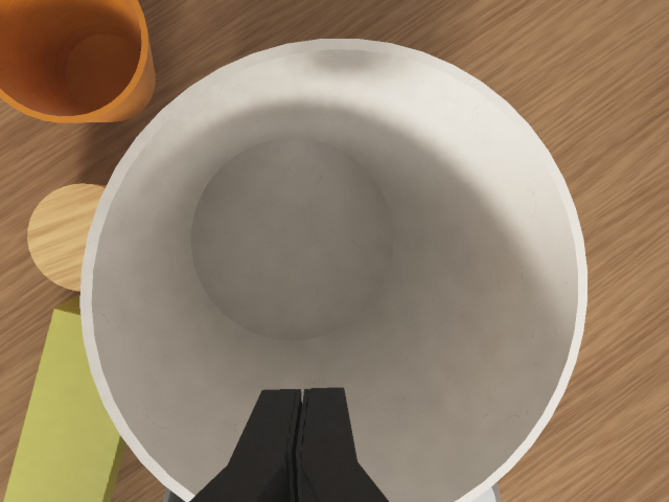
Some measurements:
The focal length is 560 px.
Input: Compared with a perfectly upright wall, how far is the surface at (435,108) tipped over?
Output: 0°
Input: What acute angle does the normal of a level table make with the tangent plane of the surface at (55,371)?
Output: 90°
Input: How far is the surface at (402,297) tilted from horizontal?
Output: 90°
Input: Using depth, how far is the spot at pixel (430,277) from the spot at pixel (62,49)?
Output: 24.8 centimetres
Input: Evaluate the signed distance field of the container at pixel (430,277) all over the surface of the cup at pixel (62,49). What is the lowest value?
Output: 4.4 centimetres
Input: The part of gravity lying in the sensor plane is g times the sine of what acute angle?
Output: 10°
